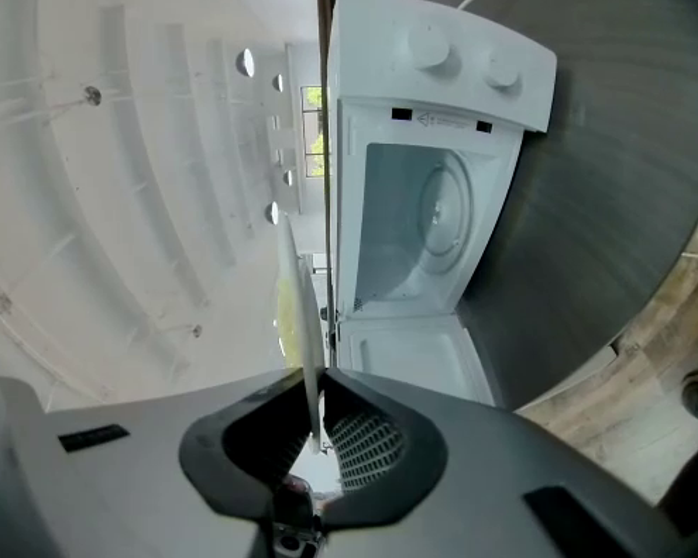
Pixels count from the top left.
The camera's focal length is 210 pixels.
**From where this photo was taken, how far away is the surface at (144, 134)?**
Approximately 2.00 m.

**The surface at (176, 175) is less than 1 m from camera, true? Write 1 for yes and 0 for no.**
0

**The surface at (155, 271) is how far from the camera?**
Approximately 2.74 m.

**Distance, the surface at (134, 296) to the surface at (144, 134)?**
Approximately 2.57 m.

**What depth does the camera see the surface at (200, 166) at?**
Approximately 3.61 m.

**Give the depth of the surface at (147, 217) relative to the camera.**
Approximately 2.48 m.

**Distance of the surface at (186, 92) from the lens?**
Approximately 2.59 m.

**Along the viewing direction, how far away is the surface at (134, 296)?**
Approximately 2.12 m.

